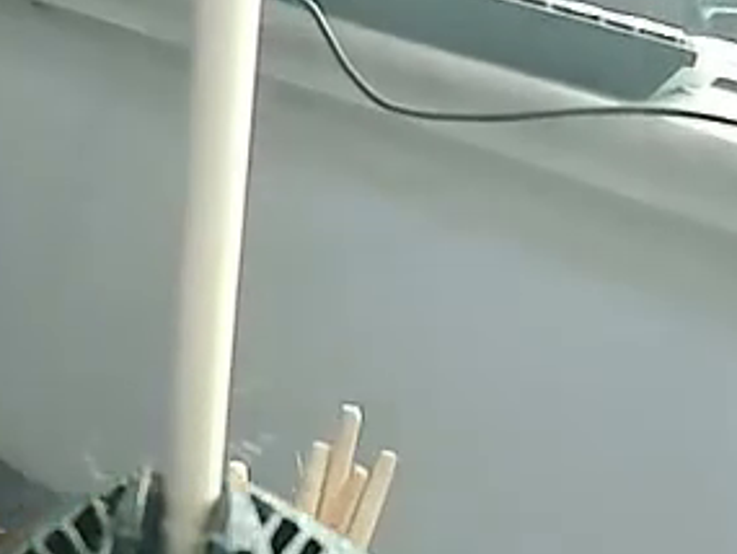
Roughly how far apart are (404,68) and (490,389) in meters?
0.13

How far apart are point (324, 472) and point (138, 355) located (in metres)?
0.30

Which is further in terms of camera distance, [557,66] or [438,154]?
[438,154]

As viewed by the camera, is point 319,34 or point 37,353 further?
point 37,353

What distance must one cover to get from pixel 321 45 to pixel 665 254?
0.15m

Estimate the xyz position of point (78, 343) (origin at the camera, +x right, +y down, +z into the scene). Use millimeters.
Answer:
(-146, 33, 576)

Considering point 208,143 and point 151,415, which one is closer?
point 208,143

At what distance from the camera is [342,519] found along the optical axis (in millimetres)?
279

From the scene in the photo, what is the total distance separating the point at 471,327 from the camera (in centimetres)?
47.3

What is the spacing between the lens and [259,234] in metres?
0.52

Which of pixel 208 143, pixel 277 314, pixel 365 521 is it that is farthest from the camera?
pixel 277 314

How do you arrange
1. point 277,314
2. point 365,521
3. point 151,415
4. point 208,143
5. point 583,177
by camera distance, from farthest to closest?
point 151,415
point 277,314
point 583,177
point 365,521
point 208,143

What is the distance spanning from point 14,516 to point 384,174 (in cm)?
25.3

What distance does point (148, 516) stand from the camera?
0.394ft

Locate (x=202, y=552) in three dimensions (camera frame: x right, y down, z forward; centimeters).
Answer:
(-1.7, 2.8, 11.6)

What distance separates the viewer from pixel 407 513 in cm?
49.9

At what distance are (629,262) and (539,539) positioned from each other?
11.8cm

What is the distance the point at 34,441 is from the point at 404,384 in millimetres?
223

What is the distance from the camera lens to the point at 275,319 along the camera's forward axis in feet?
1.70

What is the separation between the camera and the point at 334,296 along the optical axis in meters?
0.50

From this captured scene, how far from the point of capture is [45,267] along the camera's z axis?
1.904ft

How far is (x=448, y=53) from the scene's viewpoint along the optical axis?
0.42 metres

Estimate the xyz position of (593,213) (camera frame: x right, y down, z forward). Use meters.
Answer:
(0.083, -0.024, 0.443)
